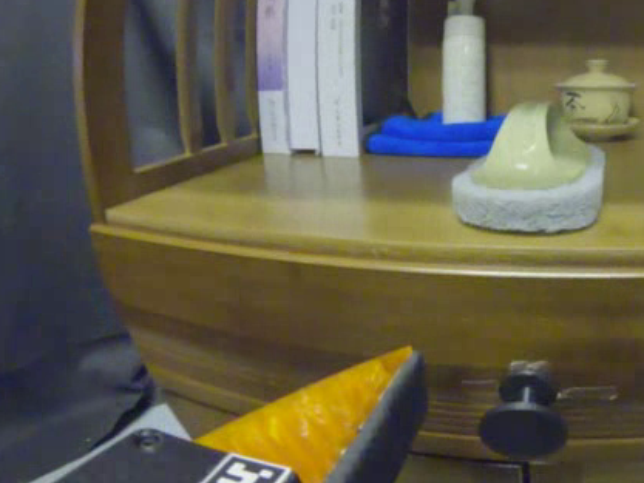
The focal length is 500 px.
**Question:** At what distance from the camera does the folded blue cloth located at [428, 135] appear? A rough figure will do.
**Answer:** Approximately 39 cm.

**Question:** When you look at this picture and think about how far things are from the camera, which would you say is nearer, the small lidded cup located at [598, 99] or the white pump bottle located at [464, 53]?
**Answer:** The small lidded cup.

**Question:** Give the 3D distance separating the white pump bottle located at [464, 53] and the spot at pixel [189, 218]. A rough figure will do.
**Answer:** Approximately 33 cm.

**Question:** Which is closer to where the photo was taken from, the spot at pixel [462, 278] or the drawer located at [289, 323]?
**Answer:** The spot at pixel [462, 278].

**Question:** Camera-wise, the spot at pixel [511, 182] or the spot at pixel [264, 372], which is closer?
**Answer:** The spot at pixel [511, 182].

**Question:** Depth estimate for the spot at pixel [306, 119], please. A rough figure will do.
**Answer:** Approximately 43 cm.

